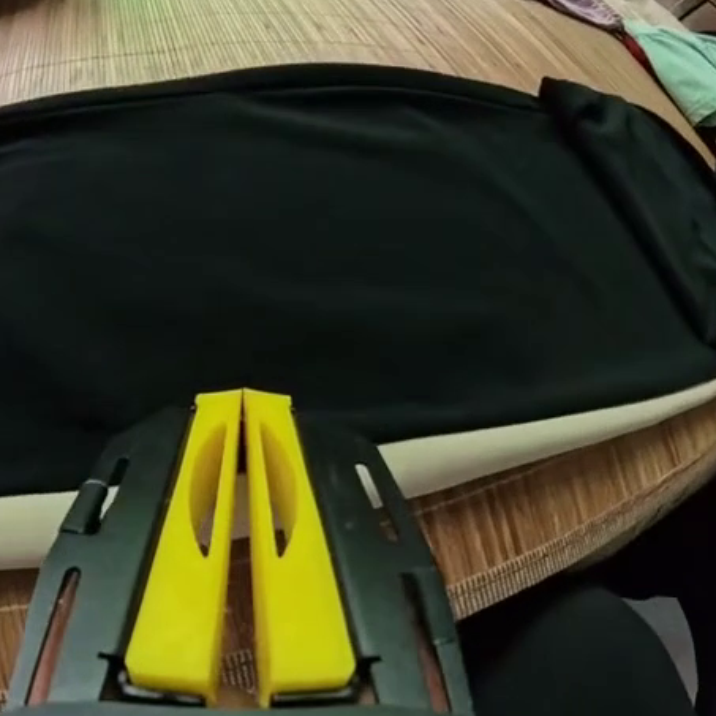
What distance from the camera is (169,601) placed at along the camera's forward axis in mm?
62

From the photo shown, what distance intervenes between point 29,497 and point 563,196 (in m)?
0.40

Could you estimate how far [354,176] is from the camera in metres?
0.26

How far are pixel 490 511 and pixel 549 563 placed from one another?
0.155 feet

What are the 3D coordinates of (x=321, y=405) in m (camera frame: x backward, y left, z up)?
(-0.198, 0.016, -0.021)

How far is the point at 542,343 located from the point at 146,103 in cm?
28.4

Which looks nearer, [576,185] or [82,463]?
[82,463]

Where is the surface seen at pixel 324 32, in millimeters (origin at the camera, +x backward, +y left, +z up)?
(-361, 11, 302)

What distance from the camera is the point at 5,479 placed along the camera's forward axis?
137 millimetres

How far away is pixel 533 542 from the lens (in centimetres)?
21.3

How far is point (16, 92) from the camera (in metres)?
0.23

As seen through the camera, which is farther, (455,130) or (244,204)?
(455,130)

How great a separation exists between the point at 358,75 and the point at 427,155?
9.0 cm

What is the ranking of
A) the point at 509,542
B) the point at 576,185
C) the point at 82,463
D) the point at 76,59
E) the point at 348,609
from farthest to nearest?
1. the point at 576,185
2. the point at 76,59
3. the point at 509,542
4. the point at 82,463
5. the point at 348,609

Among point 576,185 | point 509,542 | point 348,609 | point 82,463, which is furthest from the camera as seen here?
point 576,185

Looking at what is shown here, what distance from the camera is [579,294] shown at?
29.2 centimetres

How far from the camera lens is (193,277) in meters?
0.20

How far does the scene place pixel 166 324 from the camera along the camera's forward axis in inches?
7.48

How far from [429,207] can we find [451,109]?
0.12m

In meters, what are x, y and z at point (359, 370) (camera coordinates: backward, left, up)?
(-0.212, -0.001, -0.006)

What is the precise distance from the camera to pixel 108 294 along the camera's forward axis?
0.609ft

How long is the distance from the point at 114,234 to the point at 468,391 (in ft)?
0.64

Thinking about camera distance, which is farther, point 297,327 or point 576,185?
point 576,185
